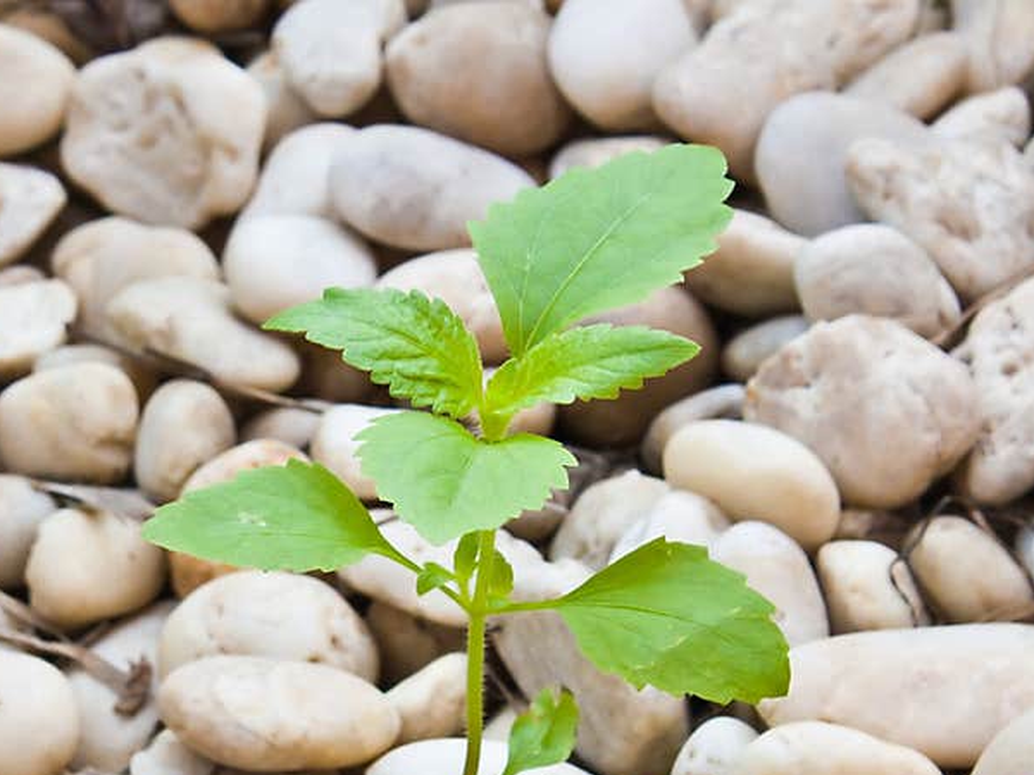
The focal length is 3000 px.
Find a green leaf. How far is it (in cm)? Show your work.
Pixel: (271, 520)
Edges: (150, 520), (374, 524)
Apparent span = √((374 − 150)² + (524 − 520)²) = 224 px
Real span ≈ 3.8 cm
Depth = focal length × real span / apparent span = 3000 × 3.8 / 224 = 50.9 cm
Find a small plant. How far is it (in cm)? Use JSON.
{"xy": [507, 467], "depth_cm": 47.6}
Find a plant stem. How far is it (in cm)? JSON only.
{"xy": [473, 681], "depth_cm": 52.2}
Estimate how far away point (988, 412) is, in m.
0.60
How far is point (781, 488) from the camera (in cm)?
58.5
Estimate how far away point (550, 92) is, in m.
0.69
